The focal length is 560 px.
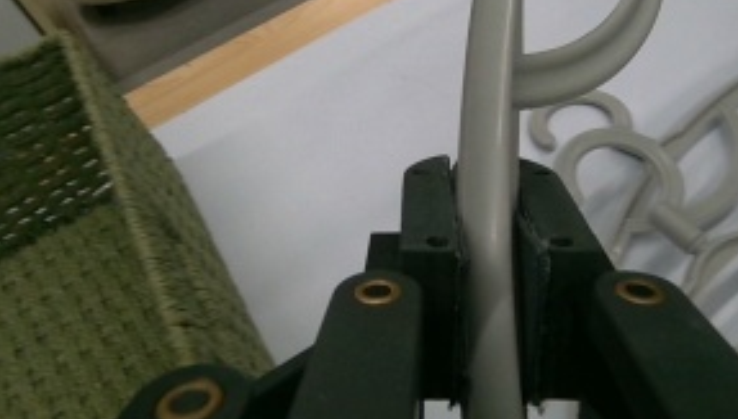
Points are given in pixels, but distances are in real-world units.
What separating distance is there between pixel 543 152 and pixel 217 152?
0.23m

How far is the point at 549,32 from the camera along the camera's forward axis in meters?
0.41

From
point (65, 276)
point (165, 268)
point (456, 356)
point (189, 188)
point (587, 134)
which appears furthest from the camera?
point (189, 188)

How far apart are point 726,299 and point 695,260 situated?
0.130ft

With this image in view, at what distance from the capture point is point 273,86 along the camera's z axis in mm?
448

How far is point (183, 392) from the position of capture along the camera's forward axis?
6.2cm

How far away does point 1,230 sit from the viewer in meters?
0.38

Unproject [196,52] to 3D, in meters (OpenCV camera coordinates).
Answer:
(-0.479, -0.441, 1.585)

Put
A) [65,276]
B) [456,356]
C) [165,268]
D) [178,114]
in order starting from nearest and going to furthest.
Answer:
1. [456,356]
2. [165,268]
3. [65,276]
4. [178,114]

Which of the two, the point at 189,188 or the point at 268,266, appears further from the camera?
the point at 189,188

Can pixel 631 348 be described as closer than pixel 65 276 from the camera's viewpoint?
Yes

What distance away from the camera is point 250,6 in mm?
1674

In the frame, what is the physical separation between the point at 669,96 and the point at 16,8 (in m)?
1.34

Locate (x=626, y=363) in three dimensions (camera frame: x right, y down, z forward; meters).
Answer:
(0.028, 0.017, 0.060)

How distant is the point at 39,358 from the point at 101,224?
3.58 inches

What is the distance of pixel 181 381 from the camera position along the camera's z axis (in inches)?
2.52

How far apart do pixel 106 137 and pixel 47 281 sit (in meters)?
0.16

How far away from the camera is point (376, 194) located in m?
0.36

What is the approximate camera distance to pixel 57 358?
13.08 inches

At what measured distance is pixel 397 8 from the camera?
18.72 inches

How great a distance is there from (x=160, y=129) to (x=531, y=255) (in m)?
0.41

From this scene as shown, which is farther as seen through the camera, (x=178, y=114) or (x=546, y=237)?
(x=178, y=114)

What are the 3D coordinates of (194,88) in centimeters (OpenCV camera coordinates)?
(-15.1, -10.6, 49.6)
